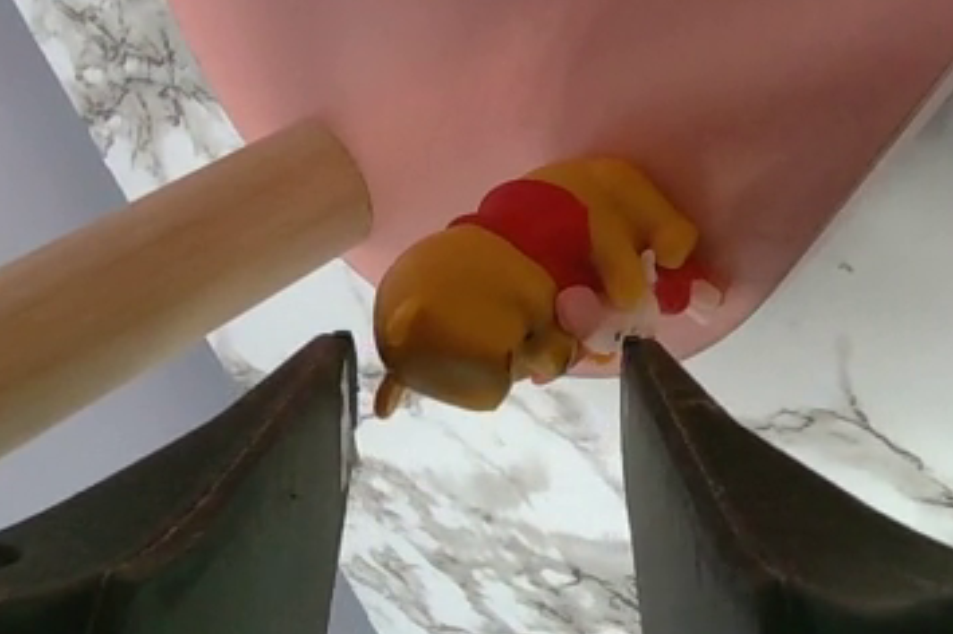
> How far forward, along the gripper's axis, is the orange bear figurine from the tips of the jaws (cm)? Answer in JSON.
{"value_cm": 1.1}
> How much lateral travel brings the tool tip in line with the orange bear figurine (cm)? Answer in JSON. Count right as positive.
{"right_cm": 1.2}
